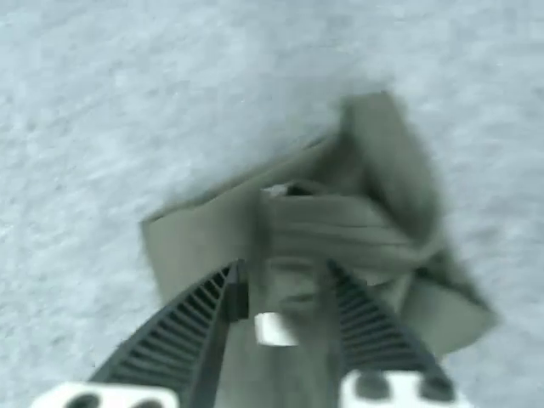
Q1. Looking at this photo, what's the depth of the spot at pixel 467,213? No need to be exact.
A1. 8 inches from the camera.

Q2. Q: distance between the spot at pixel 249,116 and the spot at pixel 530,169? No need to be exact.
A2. Looks like 6 inches.

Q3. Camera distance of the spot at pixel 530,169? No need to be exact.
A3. 9 inches or so.

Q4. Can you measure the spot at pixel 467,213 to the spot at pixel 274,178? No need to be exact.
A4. Just about 4 inches.

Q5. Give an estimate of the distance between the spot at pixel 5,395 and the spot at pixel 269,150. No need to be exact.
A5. Best guess: 8 inches.

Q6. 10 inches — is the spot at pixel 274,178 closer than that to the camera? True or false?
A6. true

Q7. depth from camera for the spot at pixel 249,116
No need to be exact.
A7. The camera is 9 inches from the spot at pixel 249,116.

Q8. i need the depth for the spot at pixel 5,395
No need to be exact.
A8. The spot at pixel 5,395 sits about 8 inches away.

